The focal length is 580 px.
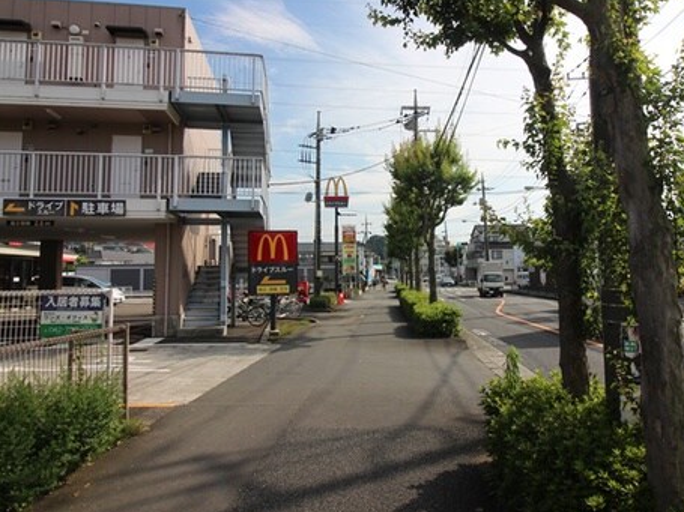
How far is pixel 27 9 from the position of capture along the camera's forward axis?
61.0ft

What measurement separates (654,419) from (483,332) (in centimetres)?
1559

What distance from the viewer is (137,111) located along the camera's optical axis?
55.0 feet

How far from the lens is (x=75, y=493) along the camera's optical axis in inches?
197

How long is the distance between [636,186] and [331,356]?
411 inches

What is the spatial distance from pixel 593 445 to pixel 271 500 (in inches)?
99.2

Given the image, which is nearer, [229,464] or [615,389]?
[615,389]

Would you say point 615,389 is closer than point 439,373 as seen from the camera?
Yes

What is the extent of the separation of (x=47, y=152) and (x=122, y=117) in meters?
2.40

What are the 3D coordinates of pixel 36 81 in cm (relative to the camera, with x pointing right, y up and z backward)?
(-815, 468, -1596)

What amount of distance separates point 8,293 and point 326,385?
185 inches

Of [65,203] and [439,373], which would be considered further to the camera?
[65,203]

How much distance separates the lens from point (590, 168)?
14.4ft

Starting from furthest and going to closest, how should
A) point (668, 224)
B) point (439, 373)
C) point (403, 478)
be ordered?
point (439, 373) > point (403, 478) > point (668, 224)

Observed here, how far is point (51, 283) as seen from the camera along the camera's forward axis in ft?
75.5

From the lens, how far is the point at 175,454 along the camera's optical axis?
6.01 meters

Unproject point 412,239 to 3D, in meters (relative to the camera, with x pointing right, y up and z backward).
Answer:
(3.51, 0.81, -28.21)

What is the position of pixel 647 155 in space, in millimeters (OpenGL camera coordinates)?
(1648, 543, -2998)

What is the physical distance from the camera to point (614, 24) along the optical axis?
3.09 meters

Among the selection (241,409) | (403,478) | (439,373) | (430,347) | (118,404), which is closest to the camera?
(403,478)

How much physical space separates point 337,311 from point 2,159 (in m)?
16.7

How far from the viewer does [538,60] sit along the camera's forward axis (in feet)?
18.8

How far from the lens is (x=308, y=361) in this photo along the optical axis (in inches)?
490
